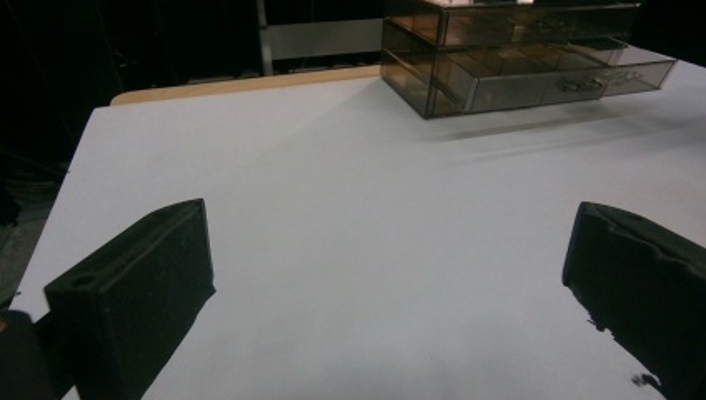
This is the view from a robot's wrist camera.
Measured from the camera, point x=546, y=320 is 18.8 centimetres away.
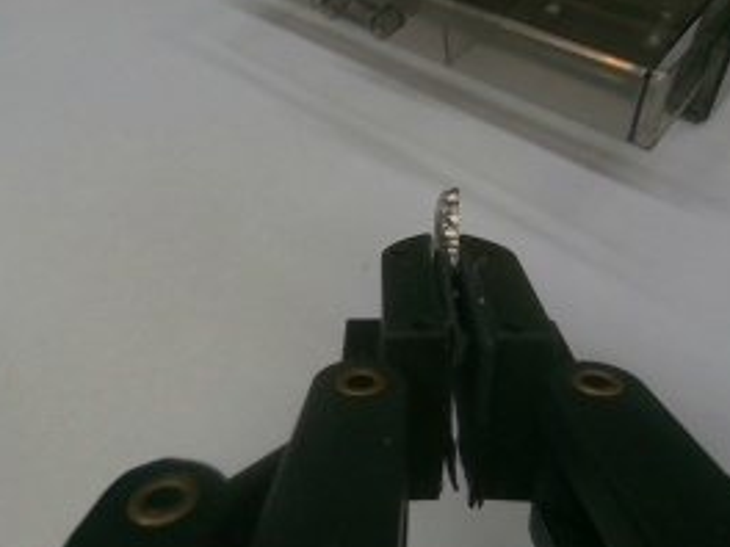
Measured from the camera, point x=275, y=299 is 21.5 centimetres away.
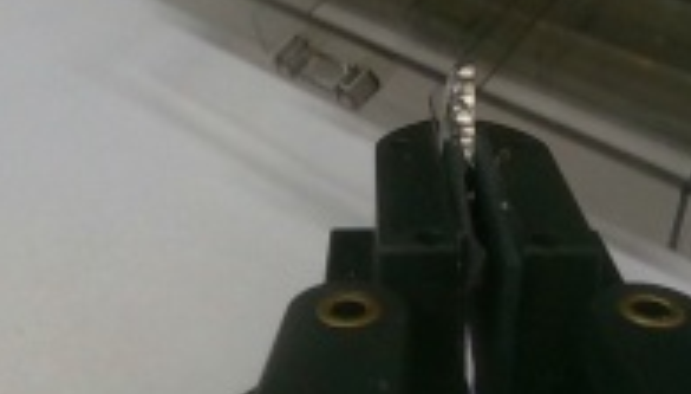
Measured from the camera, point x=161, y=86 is 31.2 centimetres away.
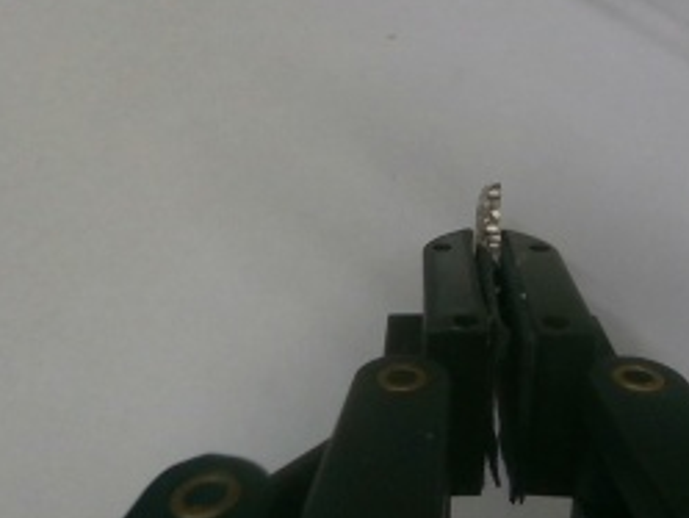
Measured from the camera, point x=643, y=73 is 15.3 centimetres away.
